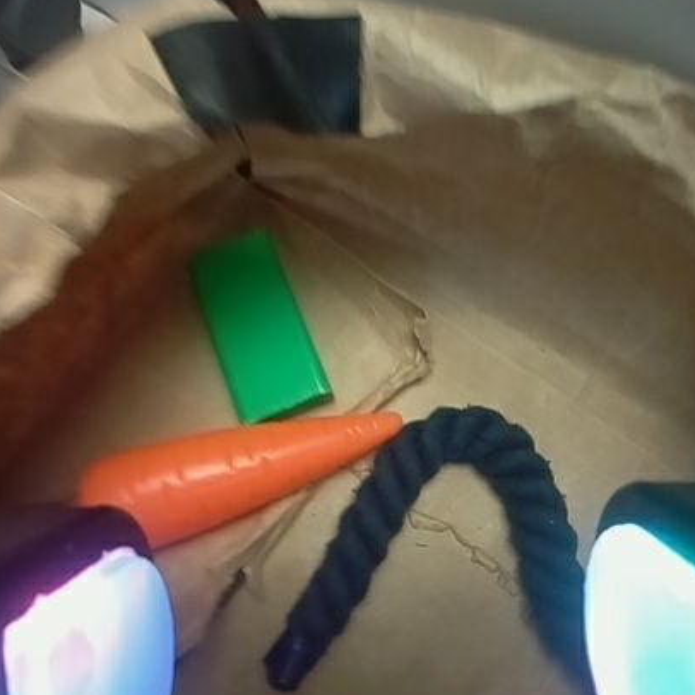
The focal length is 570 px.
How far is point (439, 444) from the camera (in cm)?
17.4
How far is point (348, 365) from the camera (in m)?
0.19
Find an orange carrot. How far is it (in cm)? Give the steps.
Pixel: (182, 488)
Edges: (229, 430), (255, 509)
Size in the image = sqrt((255 - 229)^2 + (509 - 430)^2) = 83 px
Physical size ≈ 2.4 cm
Distance from the camera = focal length * physical size / size in the image = 570 * 2.4 / 83 = 16.5 cm
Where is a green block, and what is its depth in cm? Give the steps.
Pixel: (266, 351)
Edges: (215, 344), (300, 312)
Size in the image = sqrt((300 - 215)^2 + (344 - 312)^2) = 91 px
Physical size ≈ 2.9 cm
Distance from the camera = focal length * physical size / size in the image = 570 * 2.9 / 91 = 18.2 cm
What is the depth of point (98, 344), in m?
0.19
